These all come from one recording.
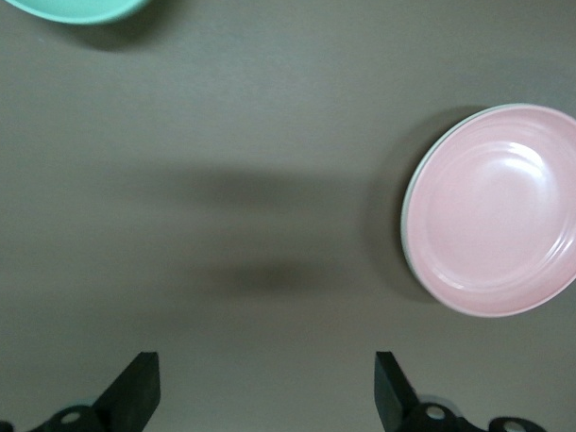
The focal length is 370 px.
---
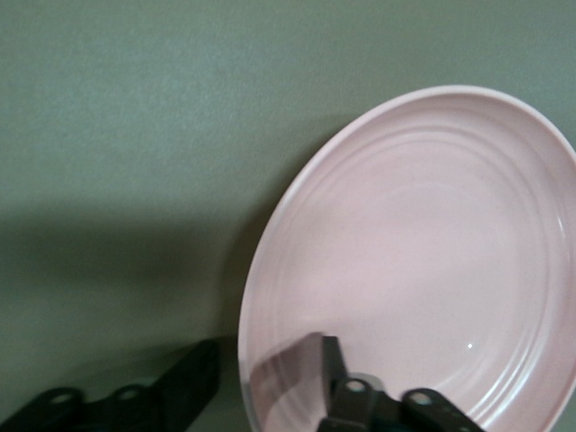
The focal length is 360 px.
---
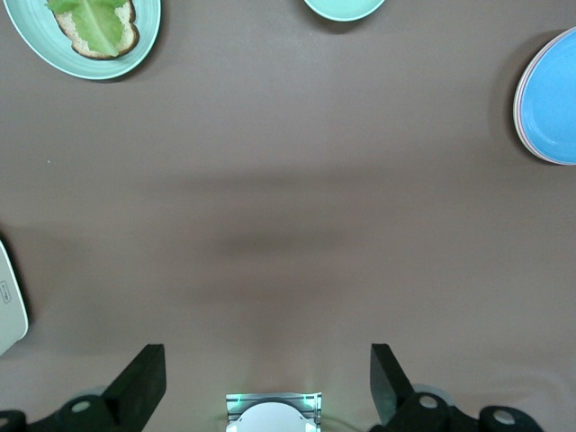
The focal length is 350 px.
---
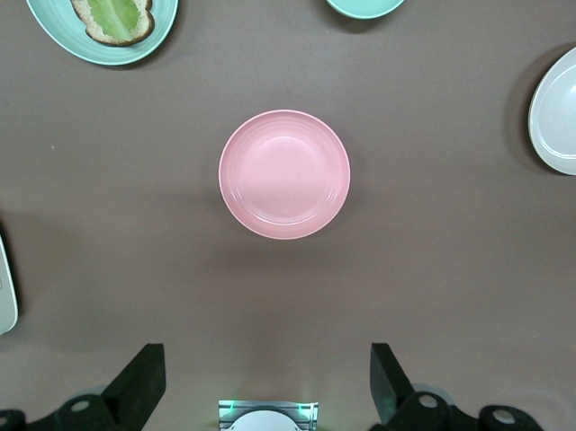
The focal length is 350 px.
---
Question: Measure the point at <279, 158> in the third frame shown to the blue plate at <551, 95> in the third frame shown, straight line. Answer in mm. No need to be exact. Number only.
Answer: 420

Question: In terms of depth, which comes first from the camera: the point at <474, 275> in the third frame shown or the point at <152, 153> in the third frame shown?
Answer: point at <152, 153> in the third frame shown

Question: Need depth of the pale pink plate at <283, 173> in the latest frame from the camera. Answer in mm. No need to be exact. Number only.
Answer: 548

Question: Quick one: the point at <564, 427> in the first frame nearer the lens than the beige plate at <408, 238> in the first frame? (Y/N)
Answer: N.

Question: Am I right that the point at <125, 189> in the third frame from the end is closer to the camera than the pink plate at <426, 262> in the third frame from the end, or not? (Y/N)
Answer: Y.

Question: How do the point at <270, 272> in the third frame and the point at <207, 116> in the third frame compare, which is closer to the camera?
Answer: point at <207, 116> in the third frame

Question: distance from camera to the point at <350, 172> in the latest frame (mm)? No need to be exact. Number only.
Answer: 553

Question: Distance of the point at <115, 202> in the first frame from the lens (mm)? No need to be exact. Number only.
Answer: 318

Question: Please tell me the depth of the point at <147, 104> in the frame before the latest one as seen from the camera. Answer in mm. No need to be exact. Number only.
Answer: 520

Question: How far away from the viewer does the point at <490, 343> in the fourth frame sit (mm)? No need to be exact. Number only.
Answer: 649

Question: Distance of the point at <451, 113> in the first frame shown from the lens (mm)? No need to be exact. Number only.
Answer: 332

